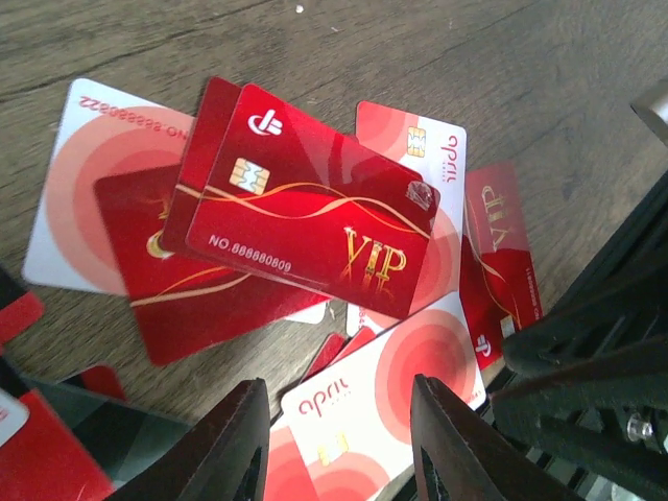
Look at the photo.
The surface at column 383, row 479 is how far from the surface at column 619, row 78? Best guess: 25.5 centimetres.
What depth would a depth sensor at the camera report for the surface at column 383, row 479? Roughly 15.4 centimetres from the viewpoint.
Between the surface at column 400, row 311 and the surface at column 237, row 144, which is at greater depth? The surface at column 400, row 311 is further away.
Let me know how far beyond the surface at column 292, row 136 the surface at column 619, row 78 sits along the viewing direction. Approximately 10.6 centimetres.
